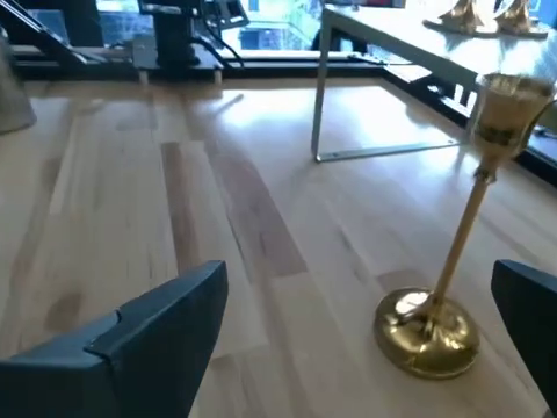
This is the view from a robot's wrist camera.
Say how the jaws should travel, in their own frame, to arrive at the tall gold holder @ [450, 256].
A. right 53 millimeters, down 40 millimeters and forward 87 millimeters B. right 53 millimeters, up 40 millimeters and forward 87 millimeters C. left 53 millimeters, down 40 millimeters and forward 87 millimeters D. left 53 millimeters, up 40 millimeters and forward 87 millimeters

A

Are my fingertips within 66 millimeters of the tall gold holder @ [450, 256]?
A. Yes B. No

B

